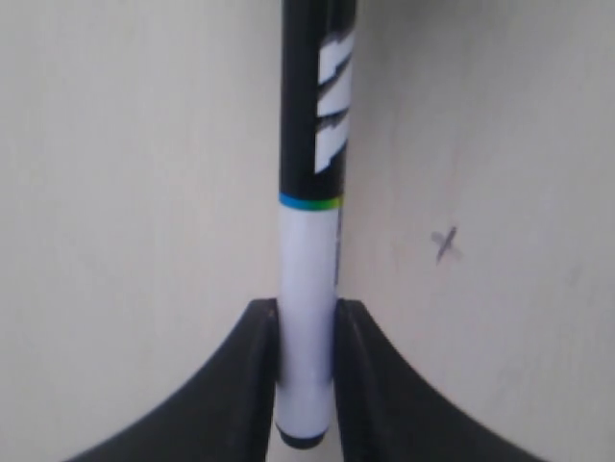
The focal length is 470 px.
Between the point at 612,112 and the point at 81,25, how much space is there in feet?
0.48

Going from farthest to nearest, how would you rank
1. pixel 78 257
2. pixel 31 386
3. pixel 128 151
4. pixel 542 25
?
pixel 31 386, pixel 78 257, pixel 128 151, pixel 542 25

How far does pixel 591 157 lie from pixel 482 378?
0.07 metres

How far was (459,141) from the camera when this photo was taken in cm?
11.1

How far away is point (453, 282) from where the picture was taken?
0.12 meters

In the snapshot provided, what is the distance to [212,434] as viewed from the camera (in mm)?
63

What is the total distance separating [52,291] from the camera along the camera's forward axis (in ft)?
0.67

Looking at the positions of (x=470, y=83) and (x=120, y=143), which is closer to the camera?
(x=470, y=83)

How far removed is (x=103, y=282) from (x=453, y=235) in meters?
0.14

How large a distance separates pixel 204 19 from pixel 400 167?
66mm

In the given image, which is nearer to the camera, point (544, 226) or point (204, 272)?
point (544, 226)

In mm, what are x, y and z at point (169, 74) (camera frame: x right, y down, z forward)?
(-40, -40, 140)

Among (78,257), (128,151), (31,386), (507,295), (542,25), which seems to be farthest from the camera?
(31,386)

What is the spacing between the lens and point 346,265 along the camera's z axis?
0.14 metres

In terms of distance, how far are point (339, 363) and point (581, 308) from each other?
0.197 feet

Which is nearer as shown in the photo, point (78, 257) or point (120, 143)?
point (120, 143)

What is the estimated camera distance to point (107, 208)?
17.1 cm

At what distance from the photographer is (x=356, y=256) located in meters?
0.13

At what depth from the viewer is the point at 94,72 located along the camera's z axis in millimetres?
151

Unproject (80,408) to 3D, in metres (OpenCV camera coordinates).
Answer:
(-0.106, 0.094, 0.225)

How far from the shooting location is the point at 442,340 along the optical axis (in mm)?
132

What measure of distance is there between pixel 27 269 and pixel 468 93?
0.630 feet

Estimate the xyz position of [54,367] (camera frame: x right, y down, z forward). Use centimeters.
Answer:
(-11.7, 7.3, 22.3)
